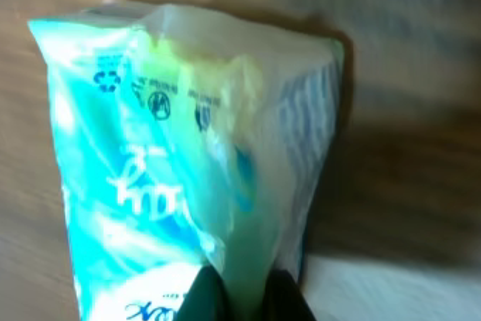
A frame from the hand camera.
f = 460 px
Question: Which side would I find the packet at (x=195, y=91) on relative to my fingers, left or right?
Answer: left

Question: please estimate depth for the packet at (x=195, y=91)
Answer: around 0.075 m

